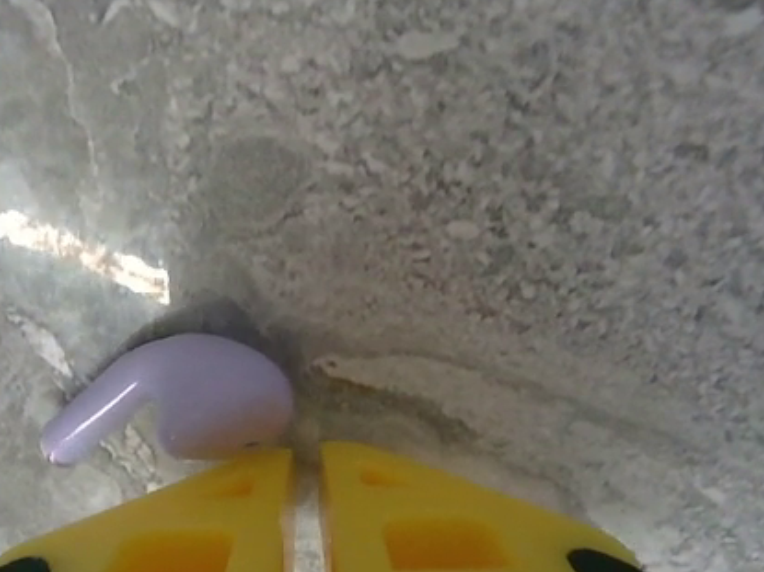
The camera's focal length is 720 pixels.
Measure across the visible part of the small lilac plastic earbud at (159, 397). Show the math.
Physical size ≈ 2.9 cm
Opposite edges: (70, 401), (291, 392)
Size in the image = √((291 − 70)² + (401 − 392)²) = 221 px
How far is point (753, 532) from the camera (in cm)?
9.0
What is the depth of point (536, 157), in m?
0.07
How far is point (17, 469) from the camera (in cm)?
9.9
